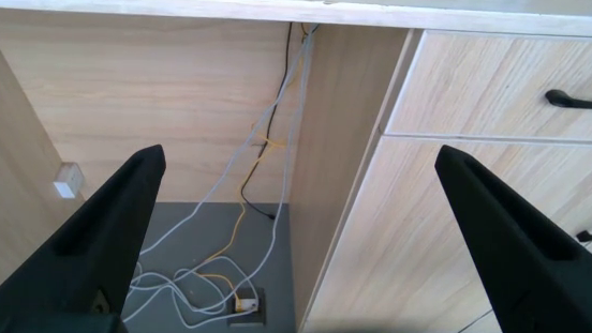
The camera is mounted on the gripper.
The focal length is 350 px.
| depth separation point column 471, row 227 to point column 493, row 79 (cm) | 25.9 |
| depth offset point column 351, row 244 relative to point column 479, row 5 (cm) | 28.5 |
| depth of point column 265, row 180 (cm) | 123.0 |
| measured depth of point column 195, row 89 (cm) | 95.1 |
| depth reading for point column 363, row 269 (cm) | 68.3 |
